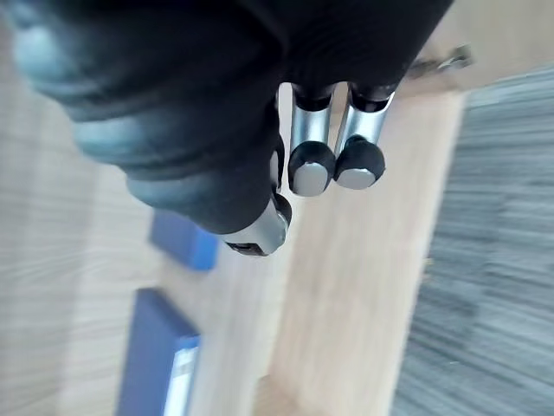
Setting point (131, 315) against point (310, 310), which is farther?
point (310, 310)

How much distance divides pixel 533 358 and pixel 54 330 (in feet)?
2.808

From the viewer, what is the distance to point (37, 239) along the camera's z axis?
43.6cm

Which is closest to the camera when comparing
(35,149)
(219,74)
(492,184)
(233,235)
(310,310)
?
(219,74)

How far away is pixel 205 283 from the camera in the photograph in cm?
44.9

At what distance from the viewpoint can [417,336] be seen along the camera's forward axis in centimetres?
59.3

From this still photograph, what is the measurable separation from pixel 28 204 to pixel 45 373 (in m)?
0.304

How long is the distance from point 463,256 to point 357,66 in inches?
24.54

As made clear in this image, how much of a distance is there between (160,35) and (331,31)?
38mm

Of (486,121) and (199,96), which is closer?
(199,96)

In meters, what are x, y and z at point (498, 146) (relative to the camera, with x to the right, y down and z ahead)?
(0.471, -0.147, 0.524)

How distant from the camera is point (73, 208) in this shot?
465 millimetres

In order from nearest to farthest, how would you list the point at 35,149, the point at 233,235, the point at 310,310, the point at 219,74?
the point at 219,74
the point at 233,235
the point at 35,149
the point at 310,310

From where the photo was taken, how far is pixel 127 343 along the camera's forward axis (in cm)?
54.4

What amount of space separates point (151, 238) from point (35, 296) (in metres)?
0.207

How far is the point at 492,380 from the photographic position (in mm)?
481

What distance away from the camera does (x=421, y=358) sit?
0.581 m

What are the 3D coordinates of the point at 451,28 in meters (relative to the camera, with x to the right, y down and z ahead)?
(0.287, -0.297, 0.398)

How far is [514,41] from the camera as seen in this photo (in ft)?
1.333

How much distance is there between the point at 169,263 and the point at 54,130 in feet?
1.034

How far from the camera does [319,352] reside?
70.1 cm

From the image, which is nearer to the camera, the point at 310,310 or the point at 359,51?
the point at 359,51

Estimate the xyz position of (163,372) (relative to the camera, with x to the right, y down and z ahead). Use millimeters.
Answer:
(-177, 260, 438)
